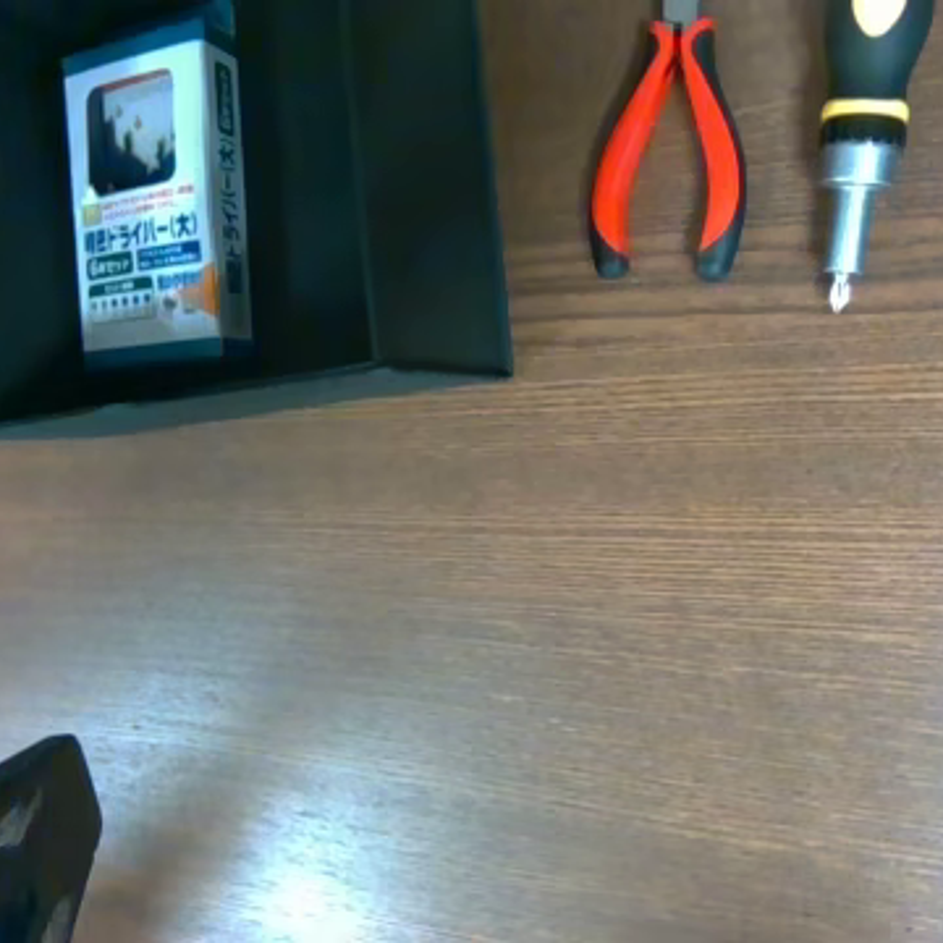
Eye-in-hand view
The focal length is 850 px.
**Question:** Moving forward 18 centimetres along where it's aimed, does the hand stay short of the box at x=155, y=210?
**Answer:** yes

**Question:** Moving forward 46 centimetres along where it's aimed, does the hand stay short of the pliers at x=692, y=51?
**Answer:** no

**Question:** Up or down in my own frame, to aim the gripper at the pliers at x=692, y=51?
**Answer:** up

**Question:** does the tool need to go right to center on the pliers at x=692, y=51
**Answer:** yes

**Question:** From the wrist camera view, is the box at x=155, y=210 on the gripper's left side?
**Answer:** yes

